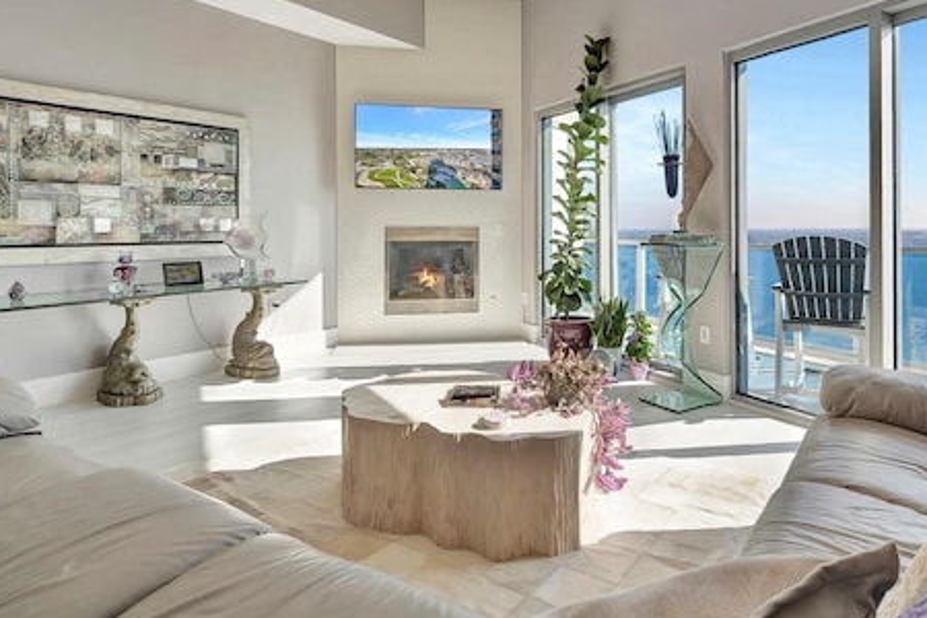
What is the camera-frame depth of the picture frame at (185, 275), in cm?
463.7
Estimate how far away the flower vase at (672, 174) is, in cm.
474.6
